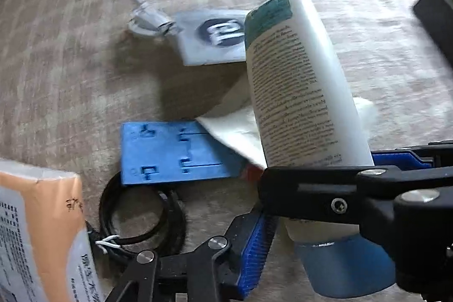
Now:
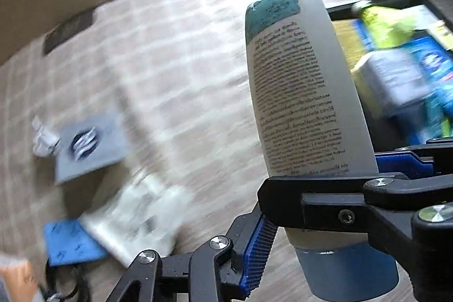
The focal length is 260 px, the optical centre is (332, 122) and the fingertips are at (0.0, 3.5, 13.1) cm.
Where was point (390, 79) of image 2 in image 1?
out of view
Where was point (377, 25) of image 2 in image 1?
out of view
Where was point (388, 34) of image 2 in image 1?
out of view
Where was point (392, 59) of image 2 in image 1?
out of view
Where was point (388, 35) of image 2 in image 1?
out of view
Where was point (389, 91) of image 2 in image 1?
out of view
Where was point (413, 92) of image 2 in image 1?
out of view
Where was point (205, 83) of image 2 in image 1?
[358, 14]
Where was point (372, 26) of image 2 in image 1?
out of view
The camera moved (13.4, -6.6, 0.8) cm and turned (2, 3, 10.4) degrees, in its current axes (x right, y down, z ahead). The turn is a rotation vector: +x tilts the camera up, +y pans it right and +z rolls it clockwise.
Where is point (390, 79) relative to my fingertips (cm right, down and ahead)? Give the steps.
Same point in image 1: out of view, so can't triangulate
Depth by eye ≈ 26.7 cm
Right of the camera ≈ 6.1 cm
Down from the camera ≈ -4.6 cm
Offset = (right, down, depth) − fingertips = (6.1, -4.6, 26.7) − (0.0, 3.5, 13.1) = (6.1, -8.1, 13.6) cm
Between the fingers? no
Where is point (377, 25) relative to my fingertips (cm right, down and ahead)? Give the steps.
Same point in image 1: out of view, so can't triangulate
Depth by eye ≈ 32.3 cm
Right of the camera ≈ 6.0 cm
Down from the camera ≈ -12.8 cm
Offset = (right, down, depth) − fingertips = (6.0, -12.8, 32.3) − (0.0, 3.5, 13.1) = (6.0, -16.3, 19.2) cm
Between the fingers? no
